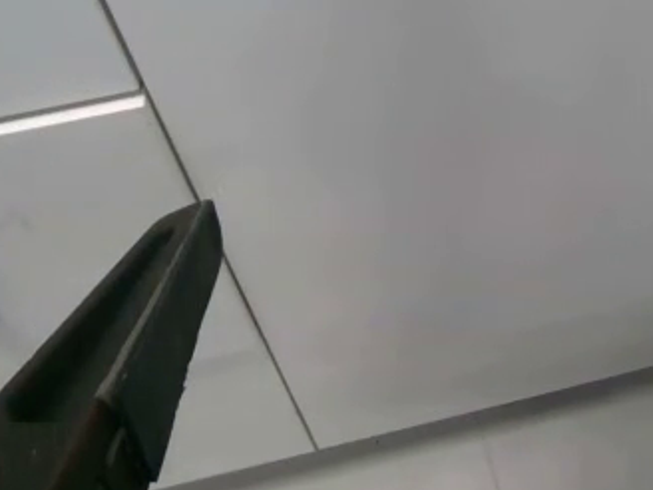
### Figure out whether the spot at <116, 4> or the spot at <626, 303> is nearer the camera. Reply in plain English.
The spot at <116, 4> is nearer.

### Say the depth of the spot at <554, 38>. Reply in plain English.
Somewhere near 30.1 centimetres.

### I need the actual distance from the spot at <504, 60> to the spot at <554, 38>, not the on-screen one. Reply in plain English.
2.6 centimetres

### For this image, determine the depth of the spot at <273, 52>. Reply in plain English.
Approximately 28.9 centimetres.

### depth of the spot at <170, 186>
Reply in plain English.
It's 33.8 centimetres away.

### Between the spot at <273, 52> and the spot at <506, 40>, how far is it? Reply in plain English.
Around 10.8 centimetres.

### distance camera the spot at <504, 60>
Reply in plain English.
30.7 centimetres, roughly.

